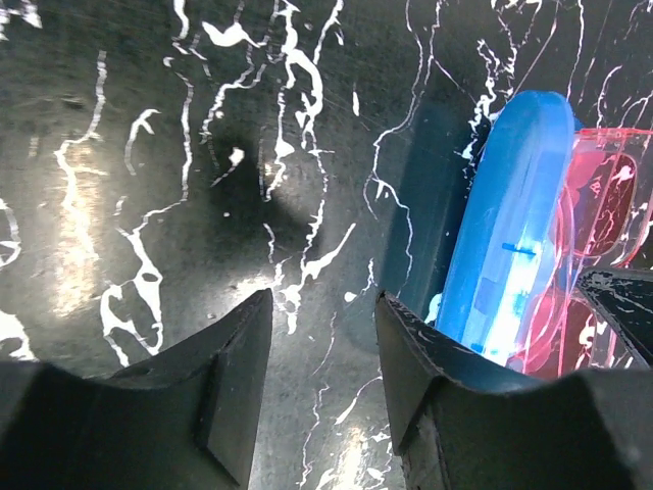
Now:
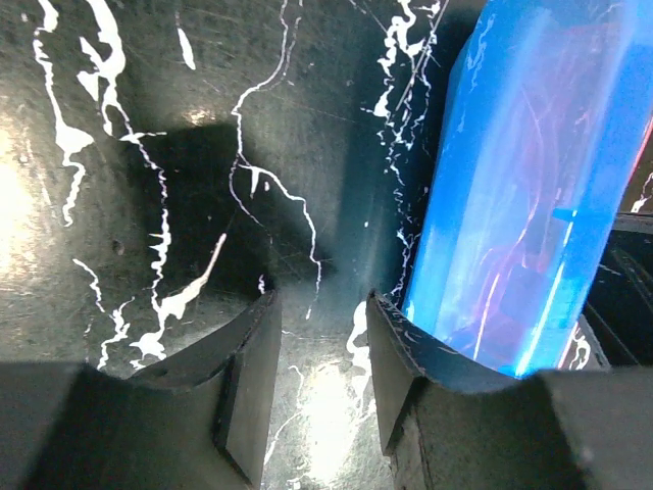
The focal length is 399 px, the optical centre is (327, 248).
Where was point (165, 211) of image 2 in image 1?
[323, 201]
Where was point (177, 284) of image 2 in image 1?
[318, 253]
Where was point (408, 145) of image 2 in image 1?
hidden
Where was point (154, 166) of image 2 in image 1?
[323, 171]
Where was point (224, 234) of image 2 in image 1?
[354, 223]
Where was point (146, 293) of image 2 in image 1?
[299, 255]
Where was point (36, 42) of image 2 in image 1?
[280, 93]
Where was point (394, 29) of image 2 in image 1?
[481, 102]
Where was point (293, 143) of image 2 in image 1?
[408, 169]
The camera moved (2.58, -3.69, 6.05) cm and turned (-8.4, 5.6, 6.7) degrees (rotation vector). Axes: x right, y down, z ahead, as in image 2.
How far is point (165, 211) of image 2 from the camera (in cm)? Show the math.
In image 1: (323, 201)
Lens distortion: small
Corrected for the turn = (323, 201) rotated by (8.4, -5.6, -6.7) degrees = (274, 143)
Disparity in x = 274 - 165 = 109 px
Pixels from centre = 274 - 327 = -53 px
Depth = (focal length * move right - pixels from centre * move ahead) / disparity = (399 * 2.58 - (-53) * 6.05) / 109 = (1029.42 - (-320.65)) / 109 = 1350.07 / 109 = 12.4 cm
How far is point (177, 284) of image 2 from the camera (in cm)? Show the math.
In image 1: (318, 253)
Lens distortion: small
Corrected for the turn = (318, 253) rotated by (8.4, -5.6, -6.7) degrees = (276, 197)
Disparity in x = 276 - 177 = 99 px
Pixels from centre = 276 - 327 = -51 px
Depth = (focal length * move right - pixels from centre * move ahead) / disparity = (399 * 2.58 - (-51) * 6.05) / 99 = (1029.42 - (-308.55)) / 99 = 1337.97 / 99 = 13.5 cm
